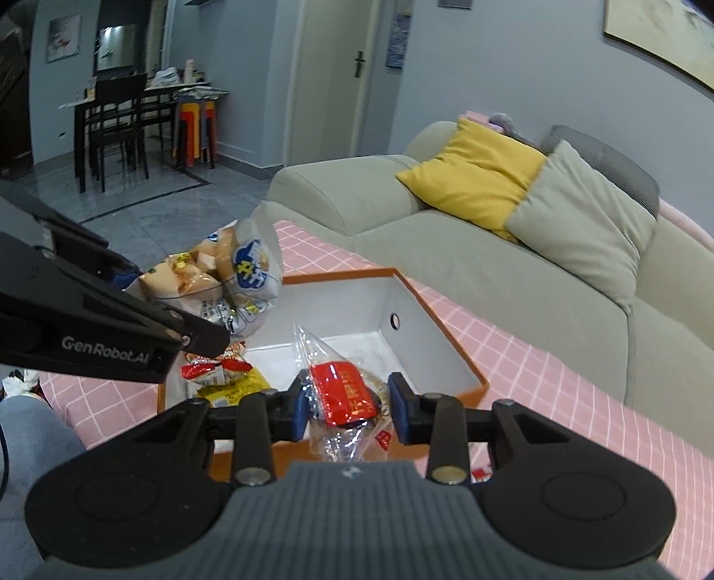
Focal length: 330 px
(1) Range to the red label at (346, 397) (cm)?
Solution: 11.7 centimetres
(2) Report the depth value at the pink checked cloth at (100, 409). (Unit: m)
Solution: 0.303 metres
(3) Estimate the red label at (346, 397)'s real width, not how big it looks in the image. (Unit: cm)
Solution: 1.7 centimetres
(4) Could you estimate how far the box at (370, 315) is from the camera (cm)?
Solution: 47.9 centimetres
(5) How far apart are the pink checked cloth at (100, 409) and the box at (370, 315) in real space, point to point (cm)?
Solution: 39.1 centimetres
